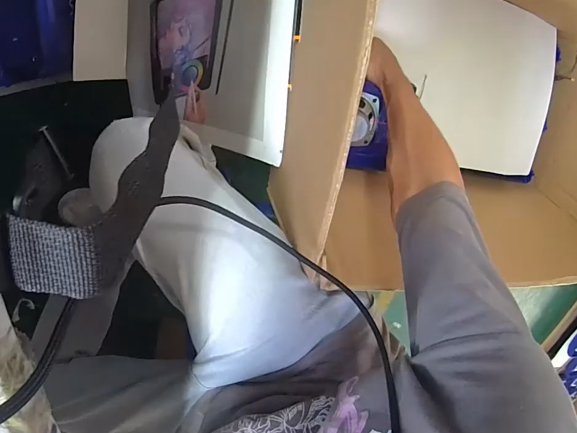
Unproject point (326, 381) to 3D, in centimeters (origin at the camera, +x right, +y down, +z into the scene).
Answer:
(5.0, 19.0, 40.8)

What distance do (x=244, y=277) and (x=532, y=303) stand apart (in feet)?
5.024

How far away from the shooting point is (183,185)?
0.327 m

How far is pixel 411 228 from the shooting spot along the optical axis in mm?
325

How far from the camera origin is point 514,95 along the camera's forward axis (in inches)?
27.01

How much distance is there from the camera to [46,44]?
49.4 centimetres

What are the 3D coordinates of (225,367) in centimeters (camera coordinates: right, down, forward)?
(-7.1, 18.1, 42.4)

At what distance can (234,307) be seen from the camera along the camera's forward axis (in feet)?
1.213

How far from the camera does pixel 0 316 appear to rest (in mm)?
91

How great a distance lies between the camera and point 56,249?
3.30 inches

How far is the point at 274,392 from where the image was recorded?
1.376 ft

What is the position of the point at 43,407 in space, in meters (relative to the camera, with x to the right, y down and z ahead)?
(-0.099, 0.082, 0.119)

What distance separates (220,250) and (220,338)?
117 mm

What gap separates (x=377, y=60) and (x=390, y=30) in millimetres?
115

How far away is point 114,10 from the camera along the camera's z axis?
0.559m
